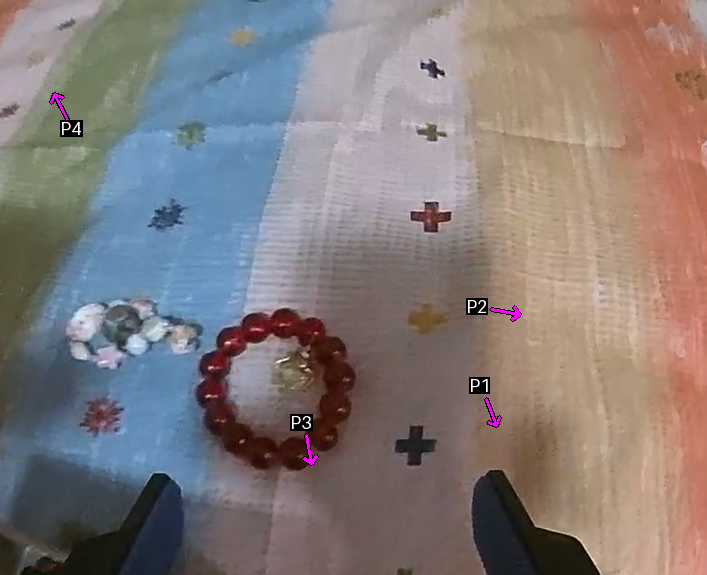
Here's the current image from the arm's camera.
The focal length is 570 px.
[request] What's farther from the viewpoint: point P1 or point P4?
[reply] point P4
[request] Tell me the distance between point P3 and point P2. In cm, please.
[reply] 11.1 cm
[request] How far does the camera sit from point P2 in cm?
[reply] 24.4 cm
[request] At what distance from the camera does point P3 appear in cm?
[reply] 21.8 cm
